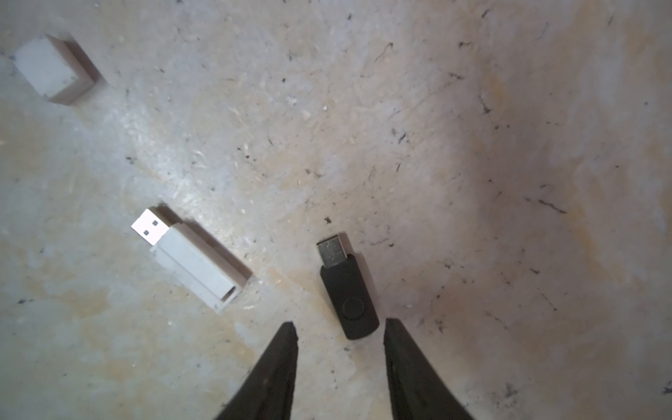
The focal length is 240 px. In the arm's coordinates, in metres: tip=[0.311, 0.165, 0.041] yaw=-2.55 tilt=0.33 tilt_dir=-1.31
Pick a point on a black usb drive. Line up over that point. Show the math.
Black usb drive: pixel (339, 272)
Spot straight below the gripper: (334, 307)
Error right in the image ~ 0.002 m
Error up in the image ~ 0.018 m
Image right, in the arm's axes = (cos(yaw), sin(yaw)) = (cos(-2.55), sin(-2.55)) = (-0.830, -0.558)
Image up, in the arm's axes = (-sin(yaw), cos(yaw)) = (0.558, -0.830)
Move = error right * image right + error up * image up = 0.002 * (-0.830, -0.558) + 0.018 * (0.558, -0.830) = (0.008, -0.016) m
Goal = tip + move = (0.311, 0.165) + (0.008, -0.016) = (0.319, 0.149) m
Length of the move = sqrt(0.008**2 + (-0.016)**2) = 0.018 m
Already lined up (within 0.02 m)? 0.018 < 0.02, so yes
